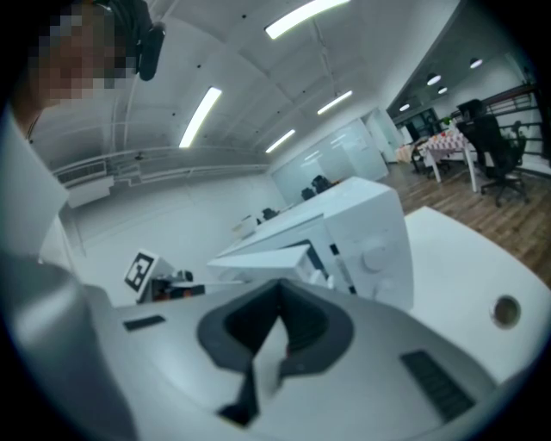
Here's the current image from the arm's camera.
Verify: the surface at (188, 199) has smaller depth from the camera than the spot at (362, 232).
No.
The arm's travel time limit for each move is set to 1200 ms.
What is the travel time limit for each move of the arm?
The travel time limit for each move is 1200 ms.
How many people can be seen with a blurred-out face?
There is one person with a blurred-out face.
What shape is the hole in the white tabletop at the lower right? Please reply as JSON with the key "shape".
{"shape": "round"}
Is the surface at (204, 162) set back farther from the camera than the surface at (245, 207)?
No.
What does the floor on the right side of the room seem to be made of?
It seems to be made of wood or wood-look planks.
